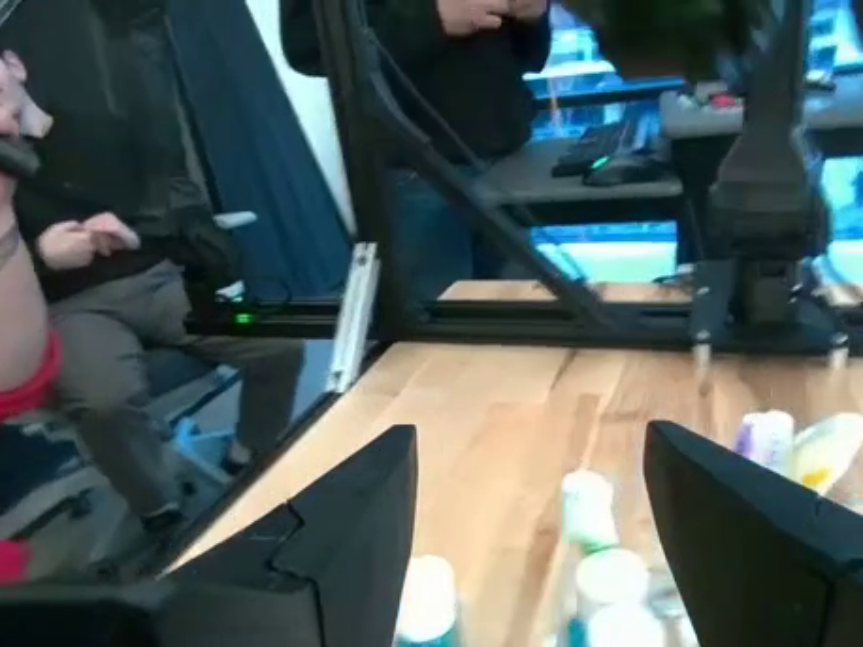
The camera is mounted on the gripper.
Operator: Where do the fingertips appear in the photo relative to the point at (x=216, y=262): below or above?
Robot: Below.
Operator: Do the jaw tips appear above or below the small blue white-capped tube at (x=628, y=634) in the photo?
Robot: Above.
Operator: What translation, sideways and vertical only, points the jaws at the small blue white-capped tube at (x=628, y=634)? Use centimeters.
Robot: 3.3 cm right, 9.3 cm down.
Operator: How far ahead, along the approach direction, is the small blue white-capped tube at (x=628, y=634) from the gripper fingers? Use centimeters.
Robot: 4.5 cm.
